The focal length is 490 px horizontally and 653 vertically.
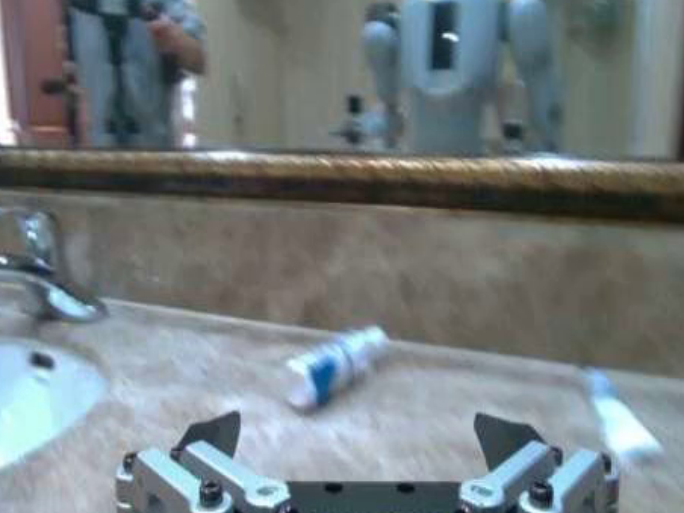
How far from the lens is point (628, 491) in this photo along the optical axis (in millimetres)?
382

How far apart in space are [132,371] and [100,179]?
0.948 ft

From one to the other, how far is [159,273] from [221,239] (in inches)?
4.54

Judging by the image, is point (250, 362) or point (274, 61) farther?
point (274, 61)

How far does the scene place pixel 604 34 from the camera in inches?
93.98

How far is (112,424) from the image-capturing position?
45.5 cm

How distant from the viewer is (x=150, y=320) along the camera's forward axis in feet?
2.28

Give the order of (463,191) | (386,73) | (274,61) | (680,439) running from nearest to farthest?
(680,439), (463,191), (386,73), (274,61)

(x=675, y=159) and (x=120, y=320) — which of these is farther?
(x=120, y=320)

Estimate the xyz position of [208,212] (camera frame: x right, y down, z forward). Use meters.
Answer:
(-0.188, -0.046, 0.690)

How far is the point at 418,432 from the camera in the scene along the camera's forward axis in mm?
451

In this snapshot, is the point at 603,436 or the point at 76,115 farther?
the point at 76,115

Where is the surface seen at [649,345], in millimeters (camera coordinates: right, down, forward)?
(335, 73, 543)

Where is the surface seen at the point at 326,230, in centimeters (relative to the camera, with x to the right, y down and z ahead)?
(-2.1, -2.5, 63.9)

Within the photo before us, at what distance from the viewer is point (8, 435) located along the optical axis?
44.9cm

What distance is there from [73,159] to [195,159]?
21.8 centimetres

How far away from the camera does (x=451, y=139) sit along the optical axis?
1.40 metres

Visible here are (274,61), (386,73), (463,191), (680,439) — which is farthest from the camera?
(274,61)

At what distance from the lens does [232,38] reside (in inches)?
100.21

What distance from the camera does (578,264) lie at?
55.5cm

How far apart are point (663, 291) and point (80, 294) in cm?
73.0

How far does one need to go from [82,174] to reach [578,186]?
0.69 metres

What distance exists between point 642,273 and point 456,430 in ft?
0.84
